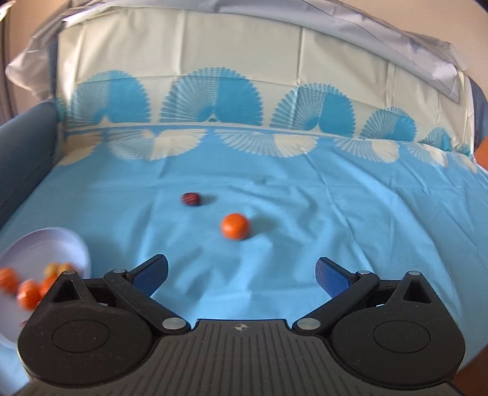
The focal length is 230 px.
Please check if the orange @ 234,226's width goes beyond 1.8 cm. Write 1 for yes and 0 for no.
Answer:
1
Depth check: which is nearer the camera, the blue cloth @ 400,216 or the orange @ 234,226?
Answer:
the orange
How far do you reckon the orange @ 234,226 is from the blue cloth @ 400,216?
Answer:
30.8 cm
